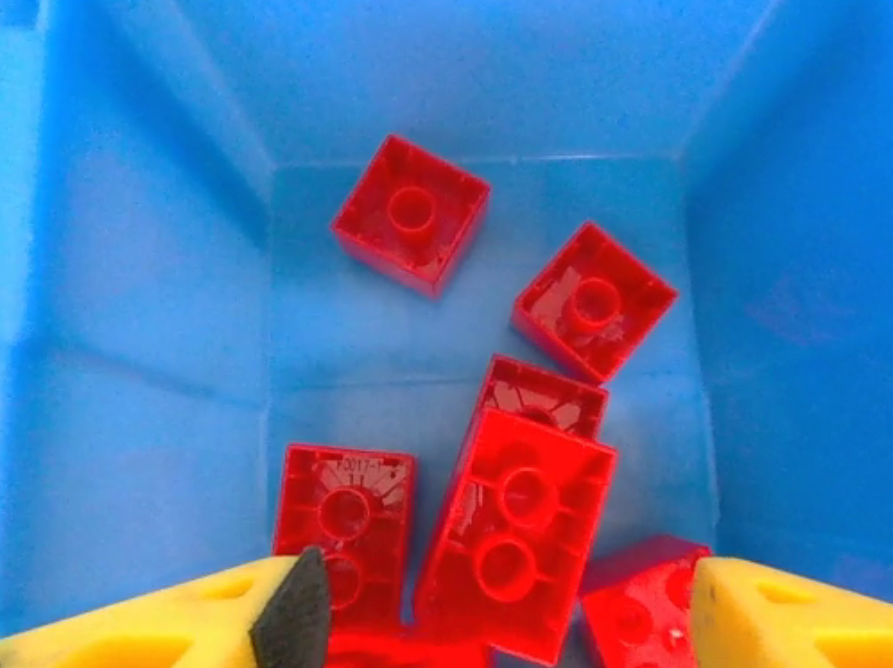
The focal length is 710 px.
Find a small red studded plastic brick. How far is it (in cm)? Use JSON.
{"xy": [411, 215], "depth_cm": 19.0}
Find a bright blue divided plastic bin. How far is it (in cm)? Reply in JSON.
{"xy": [795, 99], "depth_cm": 14.5}
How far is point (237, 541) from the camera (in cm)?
17.0
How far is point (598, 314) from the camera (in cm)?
18.6
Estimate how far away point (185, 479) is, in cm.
14.3
